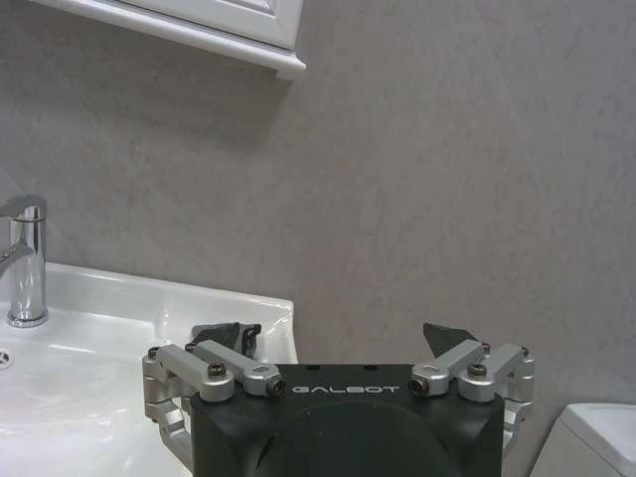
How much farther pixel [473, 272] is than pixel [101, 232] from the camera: 126 millimeters.
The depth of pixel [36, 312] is 564 millimeters.
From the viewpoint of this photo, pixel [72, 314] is 614 millimeters away.
